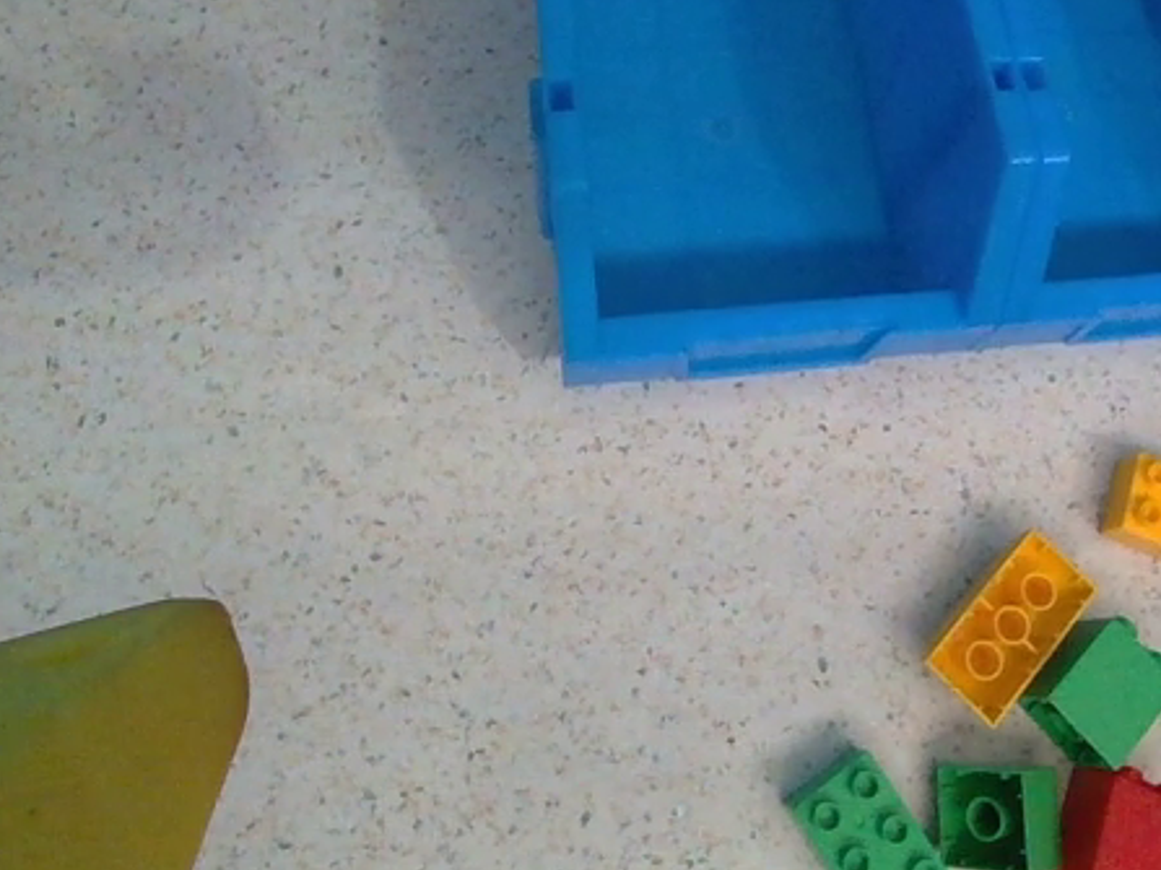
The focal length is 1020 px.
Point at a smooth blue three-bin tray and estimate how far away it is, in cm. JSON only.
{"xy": [975, 22], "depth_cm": 33.4}
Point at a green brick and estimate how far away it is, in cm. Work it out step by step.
Pixel: (884, 860)
Edges: (828, 866), (909, 815)
Apparent size = √((909 − 828)² + (866 − 815)²) = 96 px
Actual size ≈ 3.1 cm
Distance from the camera = focal length × actual size / apparent size = 1020 × 3.1 / 96 = 32.9 cm
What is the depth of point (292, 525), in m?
0.35
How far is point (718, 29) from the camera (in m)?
0.45
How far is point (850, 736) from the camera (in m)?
0.35
